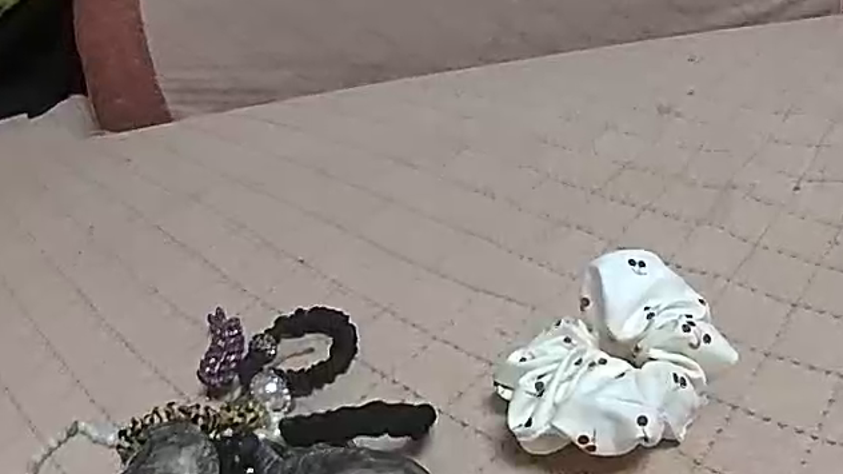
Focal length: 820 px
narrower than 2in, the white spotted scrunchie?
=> No.
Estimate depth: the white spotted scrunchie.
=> About 10.6in.
